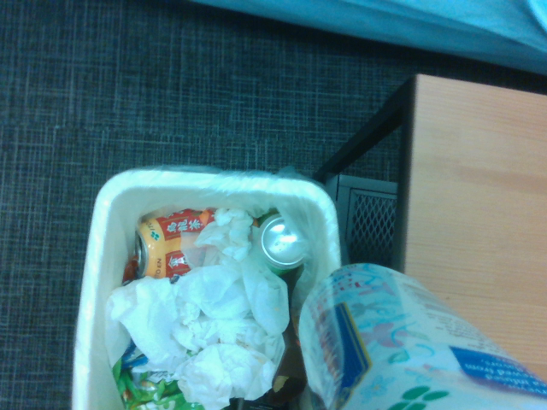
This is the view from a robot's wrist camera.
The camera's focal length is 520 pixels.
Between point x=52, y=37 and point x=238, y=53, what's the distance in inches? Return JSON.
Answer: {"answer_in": 6.8}
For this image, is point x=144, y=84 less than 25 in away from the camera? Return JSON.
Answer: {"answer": true}
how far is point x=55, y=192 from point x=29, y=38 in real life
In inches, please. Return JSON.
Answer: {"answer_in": 5.7}
